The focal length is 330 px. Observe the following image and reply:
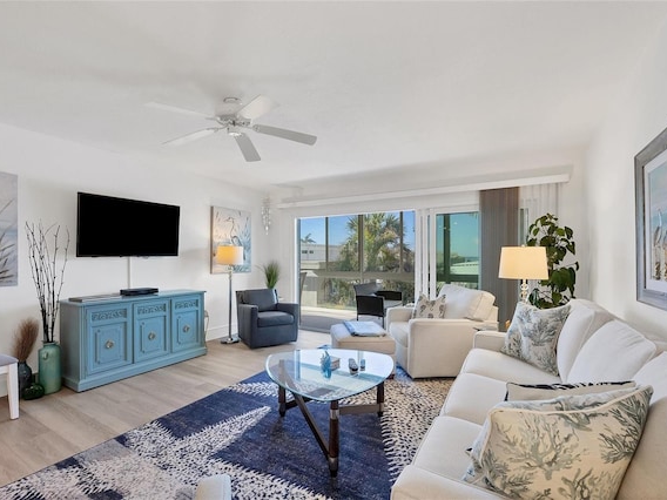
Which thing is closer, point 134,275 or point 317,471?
point 317,471

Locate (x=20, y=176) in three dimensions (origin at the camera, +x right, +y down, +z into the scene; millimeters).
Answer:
(-2906, -681, 3003)

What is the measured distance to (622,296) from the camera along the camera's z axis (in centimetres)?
243

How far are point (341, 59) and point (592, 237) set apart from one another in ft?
10.1

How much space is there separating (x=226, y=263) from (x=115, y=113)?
2.36 metres

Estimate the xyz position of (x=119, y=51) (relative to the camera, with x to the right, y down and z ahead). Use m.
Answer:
(-1.21, -1.12, 1.84)

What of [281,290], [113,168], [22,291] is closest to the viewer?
[22,291]

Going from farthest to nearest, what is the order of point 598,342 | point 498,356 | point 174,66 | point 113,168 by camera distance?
point 113,168, point 498,356, point 174,66, point 598,342

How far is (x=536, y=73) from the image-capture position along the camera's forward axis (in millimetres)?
2143

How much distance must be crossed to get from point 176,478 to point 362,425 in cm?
123

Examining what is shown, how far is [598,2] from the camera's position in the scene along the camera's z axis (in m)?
1.55

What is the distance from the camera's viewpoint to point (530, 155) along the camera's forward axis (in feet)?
12.7

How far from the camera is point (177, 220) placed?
4.20m

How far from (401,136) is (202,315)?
3.18 m

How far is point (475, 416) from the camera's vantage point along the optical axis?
1619 mm

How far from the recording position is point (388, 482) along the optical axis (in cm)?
181

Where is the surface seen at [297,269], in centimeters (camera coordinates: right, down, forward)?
(-65, 35, 591)

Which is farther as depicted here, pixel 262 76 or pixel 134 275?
pixel 134 275

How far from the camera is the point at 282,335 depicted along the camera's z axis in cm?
453

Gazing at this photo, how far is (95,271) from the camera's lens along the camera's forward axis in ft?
11.7

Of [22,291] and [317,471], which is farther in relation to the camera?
[22,291]

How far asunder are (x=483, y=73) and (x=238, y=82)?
1.58m

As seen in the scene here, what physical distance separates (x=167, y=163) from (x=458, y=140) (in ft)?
11.2
